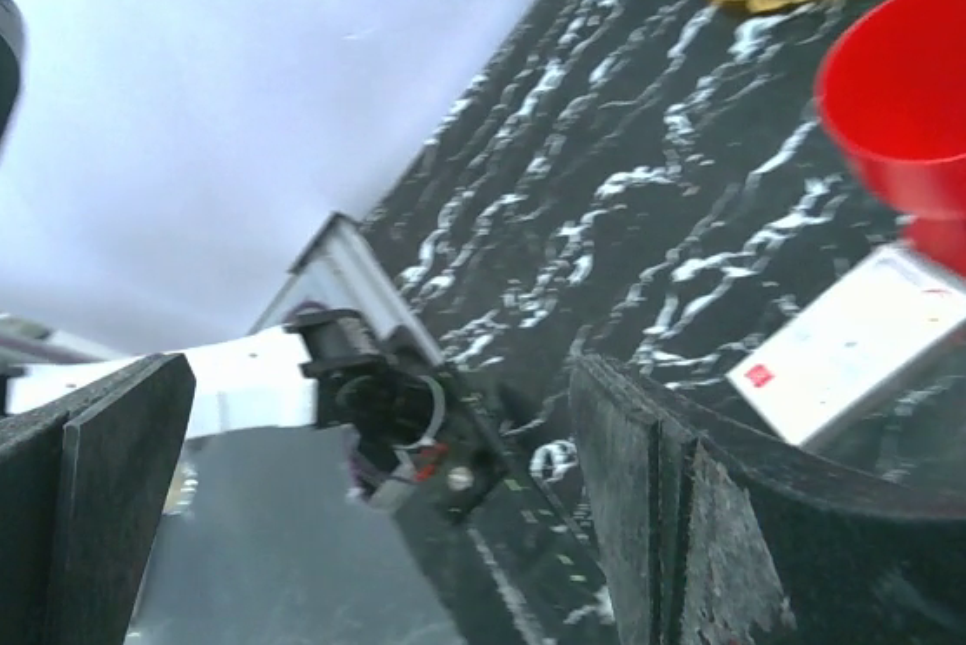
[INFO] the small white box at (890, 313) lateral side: right
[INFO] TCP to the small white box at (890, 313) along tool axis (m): 0.129
